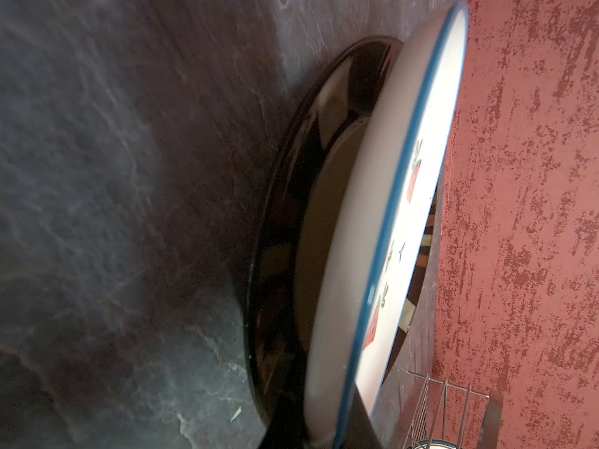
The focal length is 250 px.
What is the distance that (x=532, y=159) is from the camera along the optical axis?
30.1cm

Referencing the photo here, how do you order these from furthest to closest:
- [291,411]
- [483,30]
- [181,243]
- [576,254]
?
[576,254] → [483,30] → [181,243] → [291,411]

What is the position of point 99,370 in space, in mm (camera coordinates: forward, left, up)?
(80, 59, -40)

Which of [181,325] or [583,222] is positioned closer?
[181,325]

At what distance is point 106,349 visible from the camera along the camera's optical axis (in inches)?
3.15

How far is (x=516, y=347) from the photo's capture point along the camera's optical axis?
0.41 meters

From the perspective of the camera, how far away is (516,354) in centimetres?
41.8

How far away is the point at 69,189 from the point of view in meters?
0.07

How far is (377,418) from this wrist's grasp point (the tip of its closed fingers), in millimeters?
272

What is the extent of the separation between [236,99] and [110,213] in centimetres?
5.5

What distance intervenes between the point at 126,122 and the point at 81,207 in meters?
0.02

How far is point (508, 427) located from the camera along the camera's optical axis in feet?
1.63

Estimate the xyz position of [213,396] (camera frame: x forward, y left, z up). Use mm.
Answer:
(112, 36, -69)

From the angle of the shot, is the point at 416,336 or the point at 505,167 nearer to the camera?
the point at 505,167

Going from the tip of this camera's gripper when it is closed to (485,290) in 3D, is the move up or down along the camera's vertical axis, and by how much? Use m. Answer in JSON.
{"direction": "down", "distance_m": 0.055}

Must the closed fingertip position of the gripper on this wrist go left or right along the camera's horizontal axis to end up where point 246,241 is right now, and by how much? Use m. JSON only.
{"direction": "left", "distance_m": 0.029}

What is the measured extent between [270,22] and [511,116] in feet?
1.14

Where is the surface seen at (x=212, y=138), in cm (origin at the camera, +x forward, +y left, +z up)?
(9.2, 3.0, 2.8)

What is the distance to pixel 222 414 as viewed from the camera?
11.7 cm

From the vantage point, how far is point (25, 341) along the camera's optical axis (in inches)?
2.65

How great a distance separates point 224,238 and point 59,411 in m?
0.06

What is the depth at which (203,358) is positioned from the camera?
0.345ft

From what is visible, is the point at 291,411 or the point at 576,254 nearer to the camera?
the point at 291,411

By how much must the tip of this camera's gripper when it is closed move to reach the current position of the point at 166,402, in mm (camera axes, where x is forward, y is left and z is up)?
(3, 55, -11)

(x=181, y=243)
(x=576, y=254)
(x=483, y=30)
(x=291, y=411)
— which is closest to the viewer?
(x=291, y=411)

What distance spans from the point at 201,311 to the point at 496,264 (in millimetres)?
453
